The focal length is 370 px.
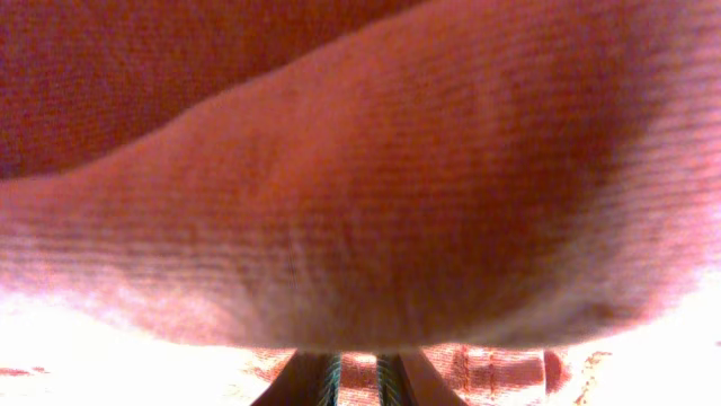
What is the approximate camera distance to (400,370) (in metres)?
0.065

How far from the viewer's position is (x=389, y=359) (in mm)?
72

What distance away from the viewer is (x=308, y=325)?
0.059 m

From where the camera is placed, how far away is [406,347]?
0.206ft

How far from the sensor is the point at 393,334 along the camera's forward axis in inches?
2.33
